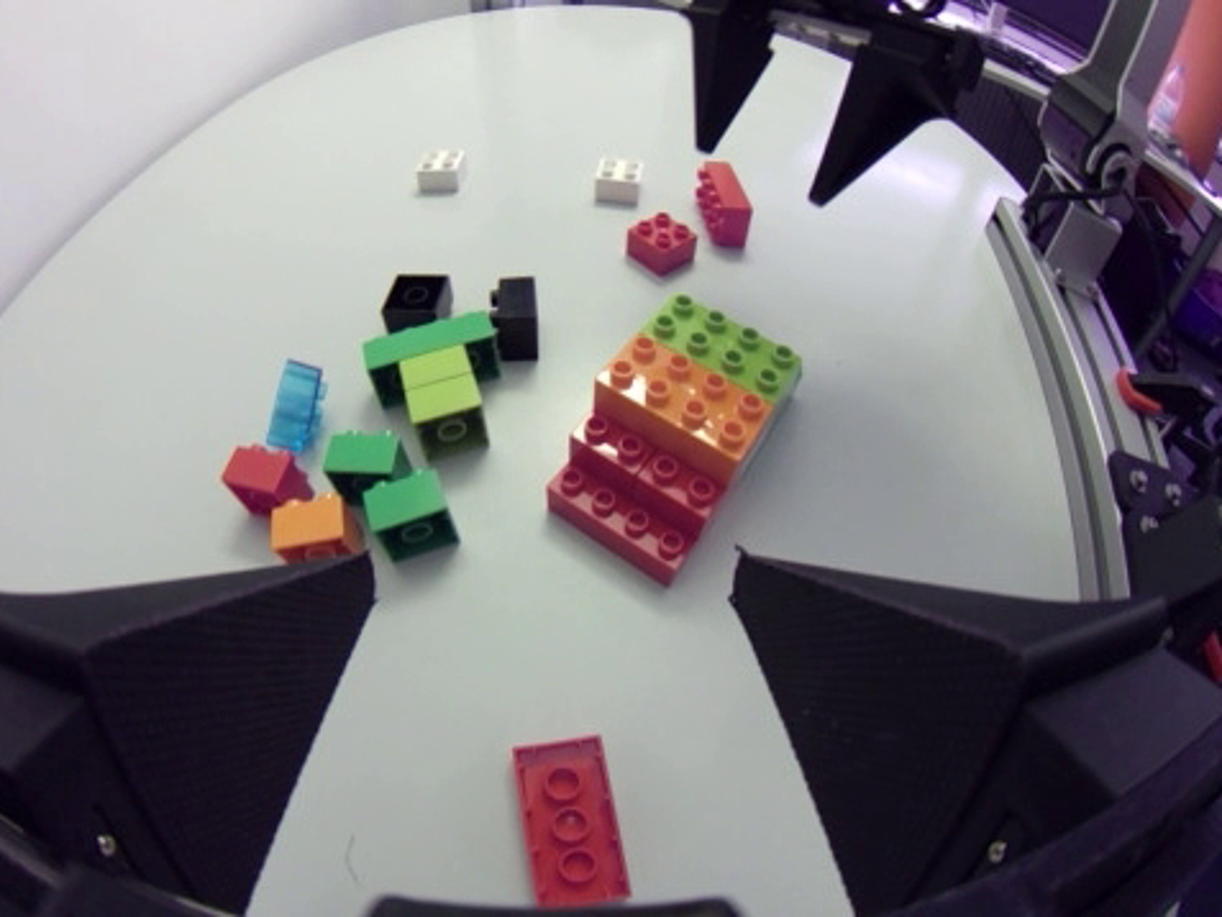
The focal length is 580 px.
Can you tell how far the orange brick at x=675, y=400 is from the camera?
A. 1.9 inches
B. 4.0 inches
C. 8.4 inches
C
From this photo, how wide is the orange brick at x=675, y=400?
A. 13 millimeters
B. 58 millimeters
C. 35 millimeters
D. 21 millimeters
C
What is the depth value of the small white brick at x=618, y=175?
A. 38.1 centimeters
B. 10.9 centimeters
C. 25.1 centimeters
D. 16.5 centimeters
A
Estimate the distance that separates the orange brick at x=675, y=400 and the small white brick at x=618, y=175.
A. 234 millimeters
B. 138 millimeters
A
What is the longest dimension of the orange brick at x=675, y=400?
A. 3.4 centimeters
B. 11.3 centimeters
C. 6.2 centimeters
C
